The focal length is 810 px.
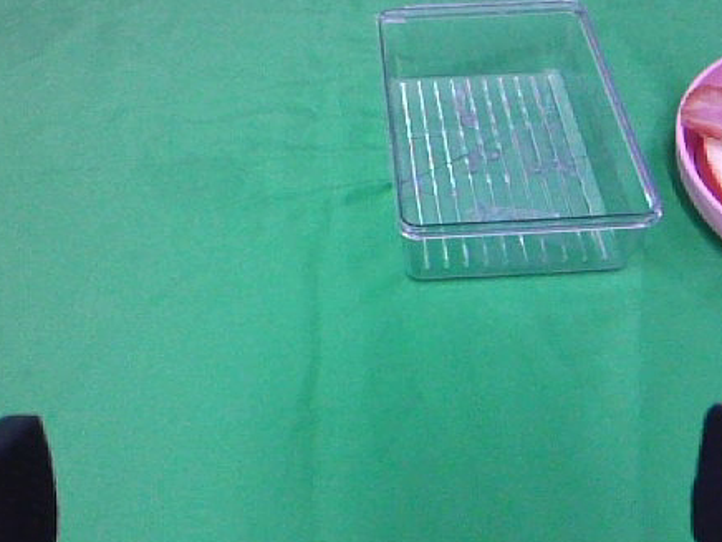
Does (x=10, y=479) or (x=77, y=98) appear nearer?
(x=10, y=479)

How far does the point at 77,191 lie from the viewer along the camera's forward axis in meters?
0.496

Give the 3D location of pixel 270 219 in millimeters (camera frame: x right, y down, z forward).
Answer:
(-53, -30, 478)

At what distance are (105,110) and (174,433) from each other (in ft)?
0.817

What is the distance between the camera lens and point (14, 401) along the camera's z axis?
40.8cm

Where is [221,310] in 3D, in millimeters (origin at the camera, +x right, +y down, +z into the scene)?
(-75, 21, 438)

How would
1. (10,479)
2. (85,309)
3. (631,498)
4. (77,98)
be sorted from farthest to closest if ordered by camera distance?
(77,98)
(85,309)
(631,498)
(10,479)

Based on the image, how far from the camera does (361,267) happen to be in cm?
45.4

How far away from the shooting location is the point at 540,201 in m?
0.481

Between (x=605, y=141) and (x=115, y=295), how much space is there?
291mm

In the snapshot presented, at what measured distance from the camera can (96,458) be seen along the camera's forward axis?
1.273 ft

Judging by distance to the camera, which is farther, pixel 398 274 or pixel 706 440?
pixel 398 274

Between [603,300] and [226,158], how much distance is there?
0.795 ft

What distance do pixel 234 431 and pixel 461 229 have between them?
0.148 m

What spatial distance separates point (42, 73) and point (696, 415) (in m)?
0.465

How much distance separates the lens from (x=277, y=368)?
0.415 m

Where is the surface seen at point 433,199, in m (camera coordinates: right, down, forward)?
(0.043, -0.042, 0.484)

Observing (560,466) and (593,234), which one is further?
(593,234)

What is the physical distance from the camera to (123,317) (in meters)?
0.437

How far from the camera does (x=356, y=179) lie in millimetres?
496

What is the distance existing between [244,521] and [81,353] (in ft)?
0.418

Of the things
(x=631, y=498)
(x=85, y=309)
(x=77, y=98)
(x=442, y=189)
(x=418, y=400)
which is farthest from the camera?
(x=77, y=98)

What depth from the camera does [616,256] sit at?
0.443 meters
